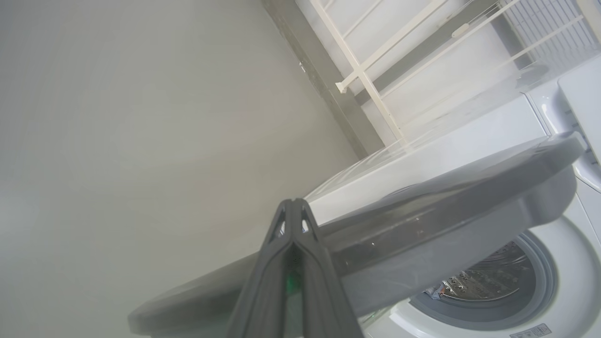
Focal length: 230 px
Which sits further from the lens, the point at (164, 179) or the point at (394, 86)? The point at (394, 86).
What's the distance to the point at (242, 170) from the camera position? 839 mm.
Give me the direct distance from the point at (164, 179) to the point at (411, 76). 1268 mm.
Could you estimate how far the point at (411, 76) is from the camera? 1222 mm.
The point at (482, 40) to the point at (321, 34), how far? 793 mm.
